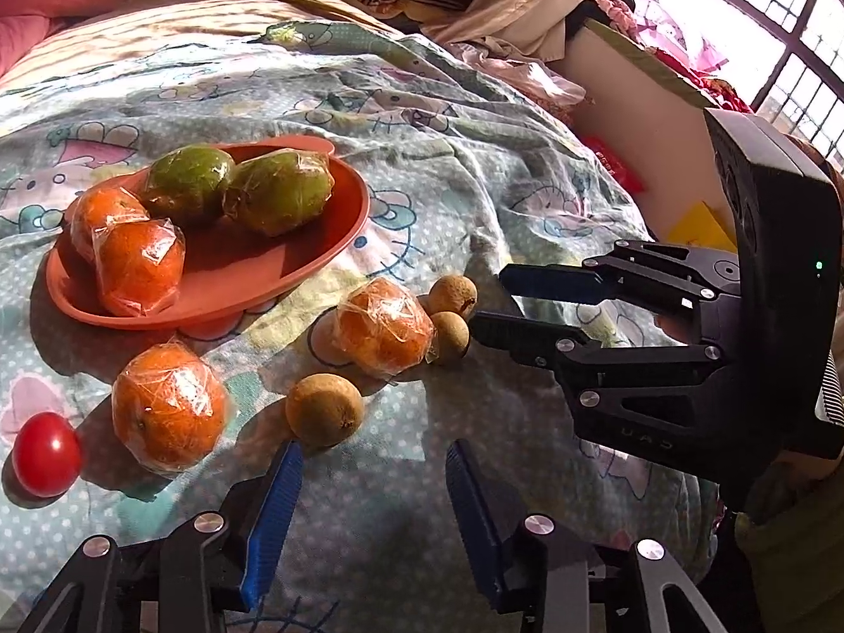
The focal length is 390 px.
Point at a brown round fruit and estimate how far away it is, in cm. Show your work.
Location: (325, 410)
Edge pixels: (289, 426), (359, 391)
Size in the image = √((359 − 289)² + (426 − 391)²) = 78 px
Real size ≈ 2.7 cm
Distance = focal length × real size ÷ size in the image = 390 × 2.7 ÷ 78 = 13.5 cm
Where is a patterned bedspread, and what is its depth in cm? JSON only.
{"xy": [436, 174], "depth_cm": 21.9}
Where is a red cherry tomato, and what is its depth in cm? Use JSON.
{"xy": [47, 454], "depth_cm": 9.3}
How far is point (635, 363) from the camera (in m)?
0.115
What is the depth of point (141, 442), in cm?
10.3
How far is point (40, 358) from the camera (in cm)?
12.0
